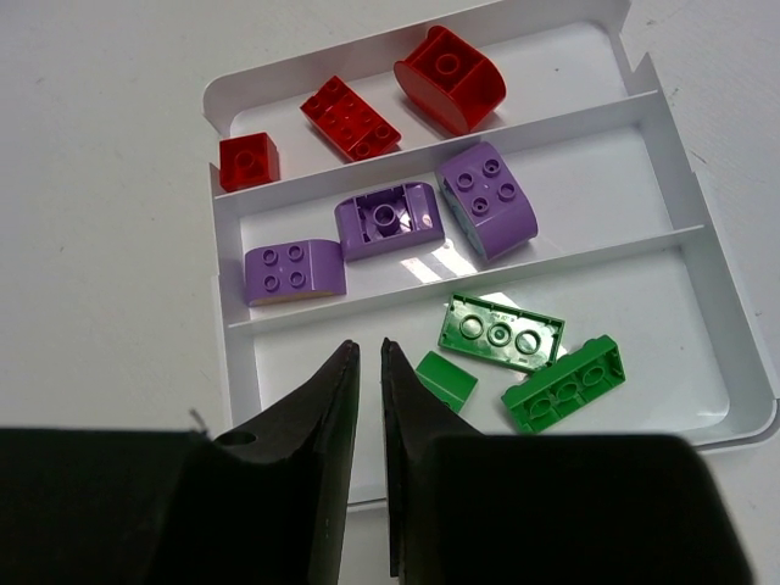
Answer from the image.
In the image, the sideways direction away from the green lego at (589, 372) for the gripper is left.
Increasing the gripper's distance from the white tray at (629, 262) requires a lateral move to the left.
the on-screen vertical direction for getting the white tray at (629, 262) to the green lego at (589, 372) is down
